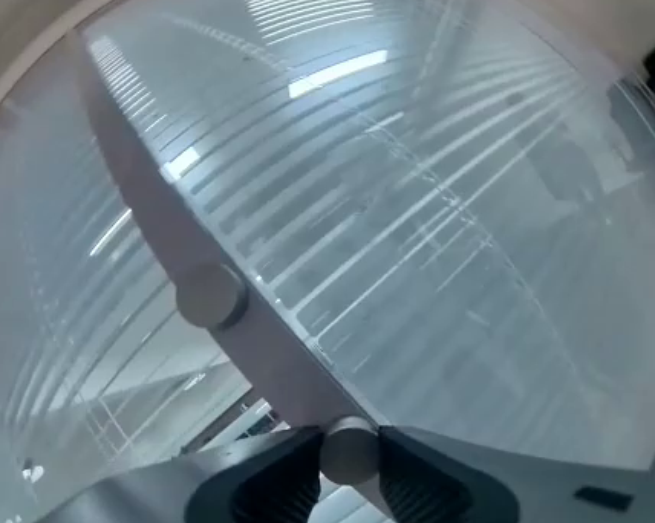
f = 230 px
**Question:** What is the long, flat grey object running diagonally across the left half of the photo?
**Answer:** It is a grey bar with round, bolt-like discs on it.

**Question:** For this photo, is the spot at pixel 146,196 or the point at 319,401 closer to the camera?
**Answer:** point at 319,401

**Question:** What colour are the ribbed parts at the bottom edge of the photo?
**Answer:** Black

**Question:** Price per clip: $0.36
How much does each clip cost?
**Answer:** Each clip costs $0.36.

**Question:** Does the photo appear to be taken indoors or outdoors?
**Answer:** Indoors, under artificial lights

